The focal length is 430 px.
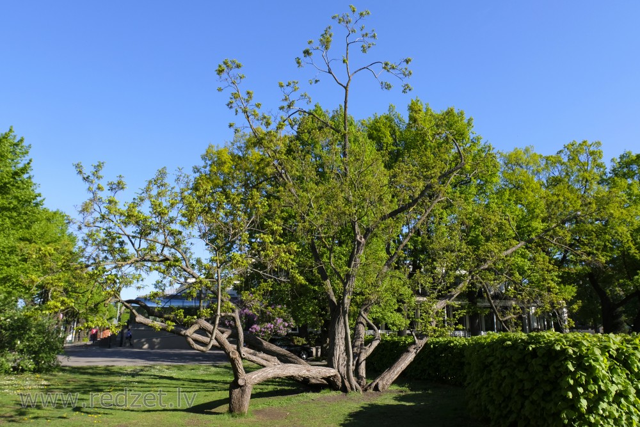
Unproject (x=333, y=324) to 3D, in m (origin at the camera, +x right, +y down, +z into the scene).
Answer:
(0.42, 3.56, 13.73)

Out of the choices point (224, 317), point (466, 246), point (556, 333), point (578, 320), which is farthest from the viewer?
point (578, 320)

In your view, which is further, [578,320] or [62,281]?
[578,320]

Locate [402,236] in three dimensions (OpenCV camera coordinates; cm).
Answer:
(411, 114, 2117)

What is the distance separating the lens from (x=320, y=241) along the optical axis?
14094 millimetres

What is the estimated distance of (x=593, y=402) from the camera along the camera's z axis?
591 centimetres

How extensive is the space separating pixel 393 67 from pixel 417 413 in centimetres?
1051

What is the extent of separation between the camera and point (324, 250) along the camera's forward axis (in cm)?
1556

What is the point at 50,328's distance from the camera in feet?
56.0

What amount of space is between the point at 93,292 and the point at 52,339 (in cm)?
979

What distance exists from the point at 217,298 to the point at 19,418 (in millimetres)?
4694

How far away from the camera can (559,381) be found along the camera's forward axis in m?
6.19

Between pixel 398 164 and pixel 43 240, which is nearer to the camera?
pixel 398 164

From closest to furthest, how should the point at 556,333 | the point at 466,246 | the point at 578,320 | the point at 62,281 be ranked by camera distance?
1. the point at 556,333
2. the point at 62,281
3. the point at 466,246
4. the point at 578,320

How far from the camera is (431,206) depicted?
1443 cm

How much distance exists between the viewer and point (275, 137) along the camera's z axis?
45.0 ft

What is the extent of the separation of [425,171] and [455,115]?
380 inches

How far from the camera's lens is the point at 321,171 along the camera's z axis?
57.5 ft

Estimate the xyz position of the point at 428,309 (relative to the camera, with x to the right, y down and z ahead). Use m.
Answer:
(3.44, 3.05, 13.55)

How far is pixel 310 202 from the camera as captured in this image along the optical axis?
43.4ft

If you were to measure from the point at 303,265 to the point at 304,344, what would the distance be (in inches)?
336

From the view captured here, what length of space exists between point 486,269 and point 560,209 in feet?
13.2

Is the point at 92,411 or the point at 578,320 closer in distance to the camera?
the point at 92,411
